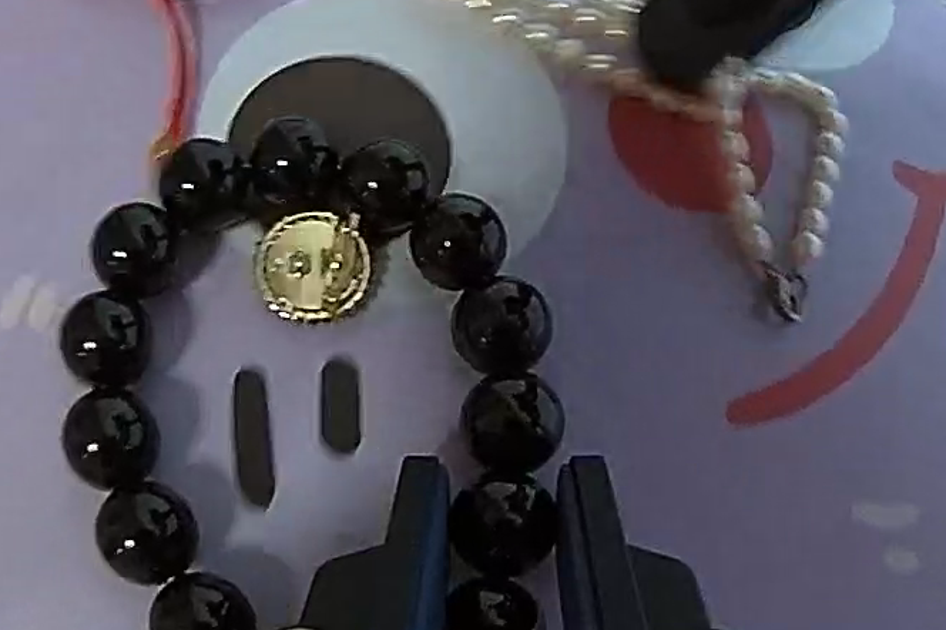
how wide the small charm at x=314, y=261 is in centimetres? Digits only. 1.9
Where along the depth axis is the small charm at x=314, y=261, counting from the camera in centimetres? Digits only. 14.0
